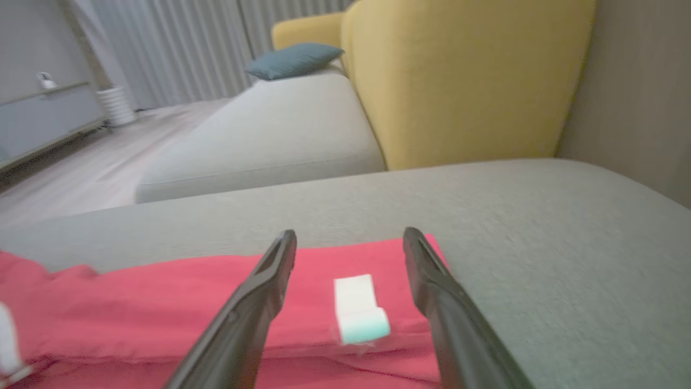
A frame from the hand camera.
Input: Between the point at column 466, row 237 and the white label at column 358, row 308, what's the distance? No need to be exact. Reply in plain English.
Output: Estimated: 5 in.
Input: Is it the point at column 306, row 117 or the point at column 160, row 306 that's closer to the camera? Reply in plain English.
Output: It looks like the point at column 160, row 306 is nearer.
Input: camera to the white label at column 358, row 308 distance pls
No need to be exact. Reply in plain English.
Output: Somewhere near 7 in.
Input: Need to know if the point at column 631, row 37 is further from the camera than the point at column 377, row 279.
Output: yes
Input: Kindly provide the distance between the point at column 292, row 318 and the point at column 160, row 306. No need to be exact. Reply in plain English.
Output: Looks like 4 in.
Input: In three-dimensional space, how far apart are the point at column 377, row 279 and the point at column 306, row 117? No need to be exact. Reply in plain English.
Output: About 24 in apart.
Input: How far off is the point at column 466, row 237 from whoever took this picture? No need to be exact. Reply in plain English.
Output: 9 in.
